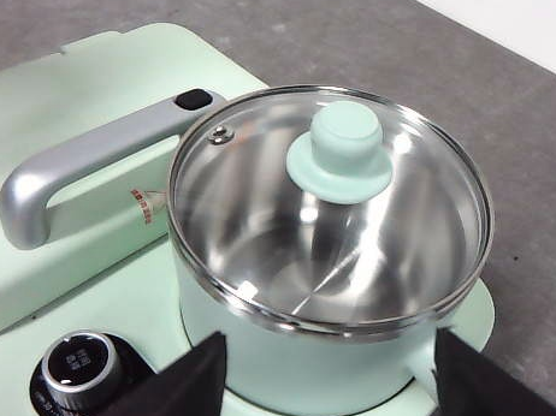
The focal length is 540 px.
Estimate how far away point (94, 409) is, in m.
0.26
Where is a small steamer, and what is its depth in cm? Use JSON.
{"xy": [308, 352], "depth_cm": 22.4}
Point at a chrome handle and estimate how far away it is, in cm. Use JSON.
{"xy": [80, 166], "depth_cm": 27.7}
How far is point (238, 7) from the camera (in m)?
0.65
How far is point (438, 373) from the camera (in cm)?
11.6
